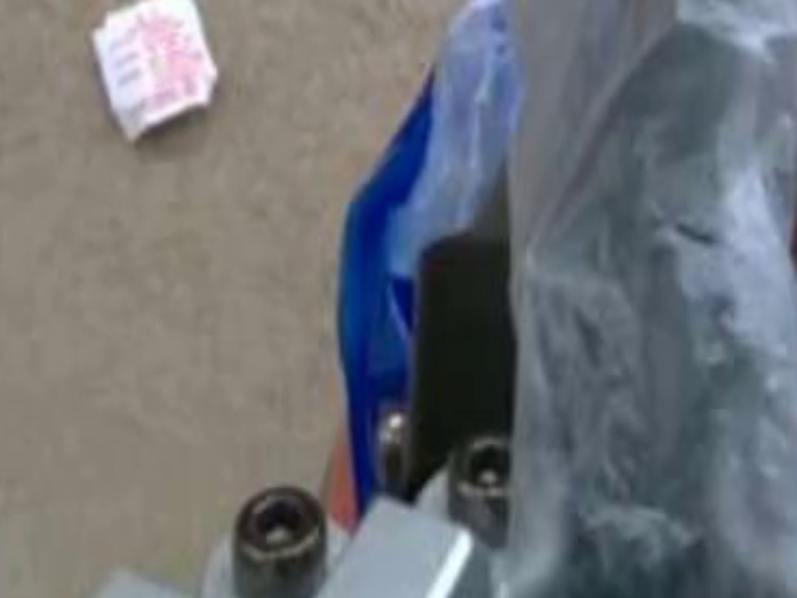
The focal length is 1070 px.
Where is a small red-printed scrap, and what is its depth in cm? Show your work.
Location: (152, 61)
Endpoints: (101, 82), (210, 46)
Size in pixels = √((210 − 101)² + (82 − 46)²) = 115 px
Physical size ≈ 4.8 cm
Distance = focal length × physical size / size in pixels = 1070 × 4.8 / 115 = 44.7 cm
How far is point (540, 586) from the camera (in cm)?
9.5
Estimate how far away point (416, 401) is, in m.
0.12
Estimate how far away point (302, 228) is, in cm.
46.6
